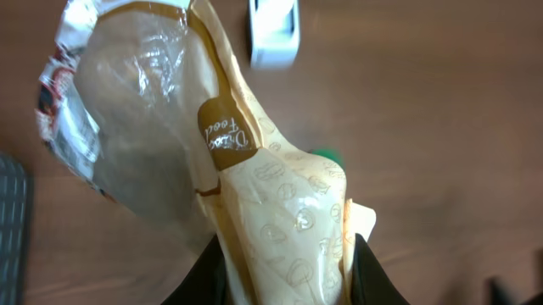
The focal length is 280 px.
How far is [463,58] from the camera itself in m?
0.677

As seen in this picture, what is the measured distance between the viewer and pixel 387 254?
536 mm

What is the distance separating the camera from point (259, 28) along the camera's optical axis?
486 mm

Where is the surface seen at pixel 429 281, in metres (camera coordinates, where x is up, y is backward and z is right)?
(-0.257, -0.545, 0.314)

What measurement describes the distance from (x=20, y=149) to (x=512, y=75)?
1.072 m

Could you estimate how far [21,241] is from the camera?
369 millimetres

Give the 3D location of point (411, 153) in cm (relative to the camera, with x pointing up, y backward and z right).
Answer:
(-0.1, -59.1, 30.0)

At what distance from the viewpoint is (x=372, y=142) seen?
57.4cm

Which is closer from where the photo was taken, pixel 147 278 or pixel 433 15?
pixel 147 278

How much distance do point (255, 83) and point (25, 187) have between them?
15.51 inches

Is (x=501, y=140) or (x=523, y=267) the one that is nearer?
(x=523, y=267)

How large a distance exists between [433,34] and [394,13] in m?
0.112

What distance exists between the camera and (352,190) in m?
0.545

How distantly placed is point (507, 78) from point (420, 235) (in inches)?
19.28

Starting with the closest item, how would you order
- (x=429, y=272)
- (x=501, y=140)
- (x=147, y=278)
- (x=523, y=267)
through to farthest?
(x=147, y=278), (x=429, y=272), (x=523, y=267), (x=501, y=140)

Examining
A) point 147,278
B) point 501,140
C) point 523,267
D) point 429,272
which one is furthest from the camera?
point 501,140

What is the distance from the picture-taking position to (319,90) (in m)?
0.570

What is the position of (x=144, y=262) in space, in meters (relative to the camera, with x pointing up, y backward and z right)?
(-0.176, -0.442, -0.206)

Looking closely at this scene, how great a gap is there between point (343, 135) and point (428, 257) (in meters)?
0.302

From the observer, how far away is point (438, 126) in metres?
0.620

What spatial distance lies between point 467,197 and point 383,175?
0.694ft

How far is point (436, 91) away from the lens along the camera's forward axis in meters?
0.638

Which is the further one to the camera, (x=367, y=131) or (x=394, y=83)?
(x=394, y=83)
